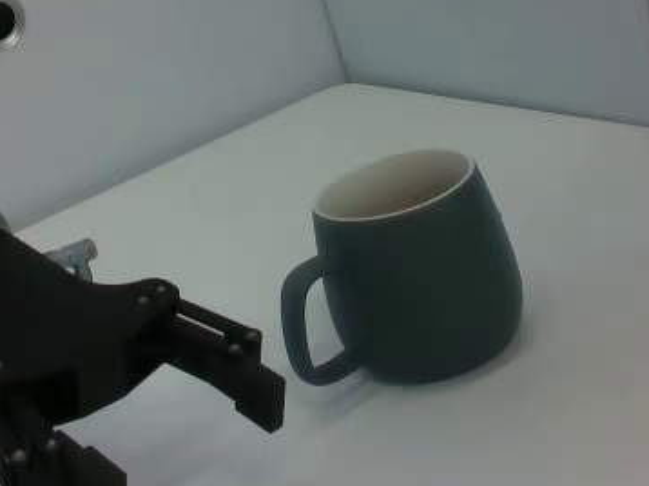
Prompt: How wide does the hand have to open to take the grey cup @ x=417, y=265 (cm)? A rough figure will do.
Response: ~10 centimetres

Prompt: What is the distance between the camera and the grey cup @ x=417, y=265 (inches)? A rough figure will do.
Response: ~19 inches

